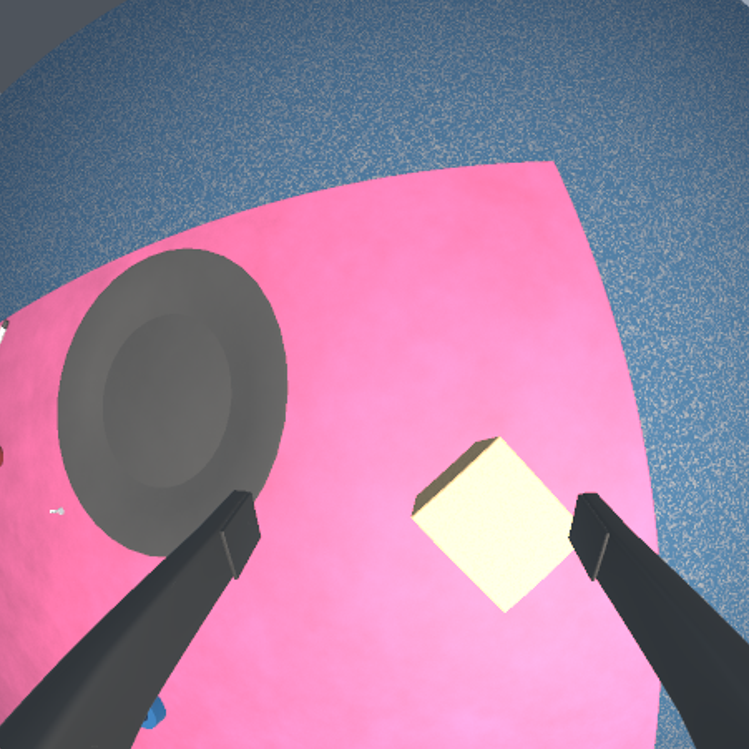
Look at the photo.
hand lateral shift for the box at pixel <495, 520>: right 3.7 centimetres
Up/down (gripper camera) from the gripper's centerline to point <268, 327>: up
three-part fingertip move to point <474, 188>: right 5.1 centimetres, up 15.9 centimetres, forward 23.5 centimetres
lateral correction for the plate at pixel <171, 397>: left
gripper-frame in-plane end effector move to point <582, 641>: right 12.9 centimetres, down 18.1 centimetres
